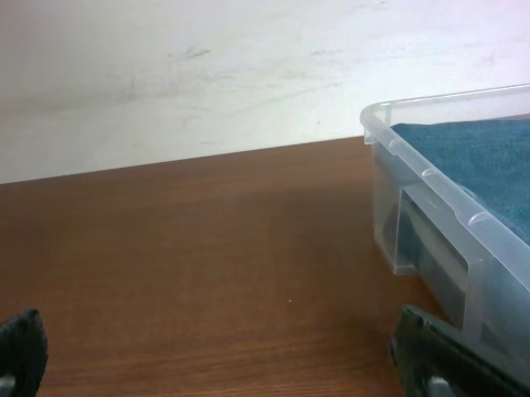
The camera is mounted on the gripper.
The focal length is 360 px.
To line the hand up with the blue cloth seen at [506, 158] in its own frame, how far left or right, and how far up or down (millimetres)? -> 231 millimetres right; 24 millimetres down.
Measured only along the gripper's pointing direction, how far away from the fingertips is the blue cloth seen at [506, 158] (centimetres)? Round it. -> 20 centimetres.
